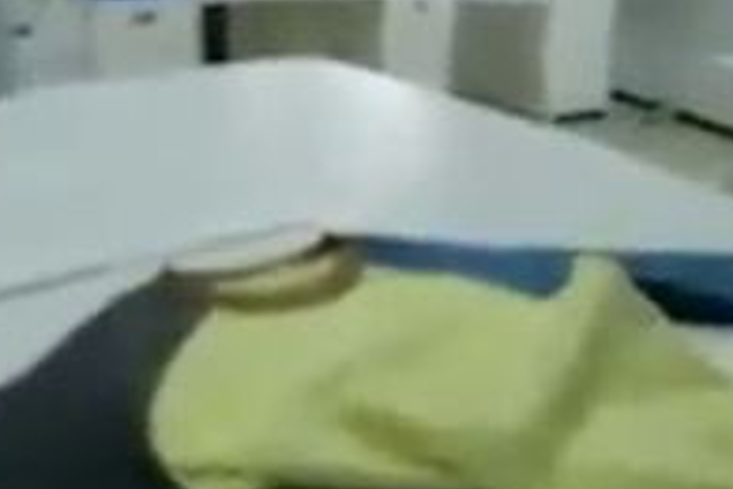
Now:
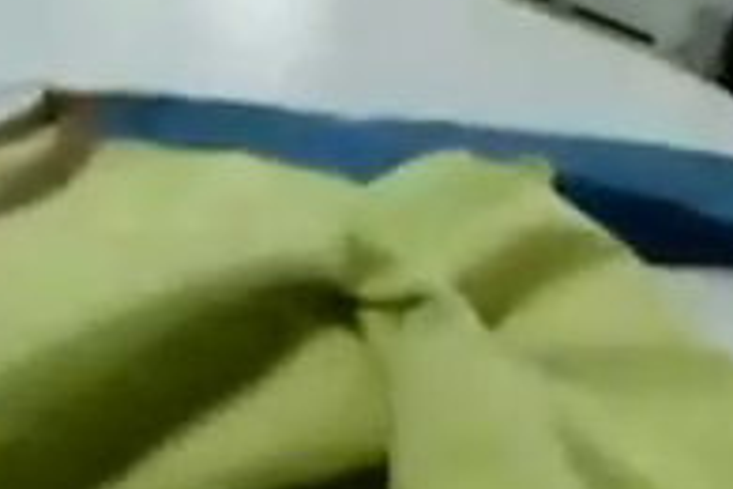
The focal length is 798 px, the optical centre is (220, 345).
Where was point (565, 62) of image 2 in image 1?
[639, 196]
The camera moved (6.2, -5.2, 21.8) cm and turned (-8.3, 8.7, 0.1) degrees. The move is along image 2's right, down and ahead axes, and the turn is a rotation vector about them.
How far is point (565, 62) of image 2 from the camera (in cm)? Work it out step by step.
In image 1: (639, 196)
Lens distortion: too large to triangulate
Depth ≈ 44.4 cm
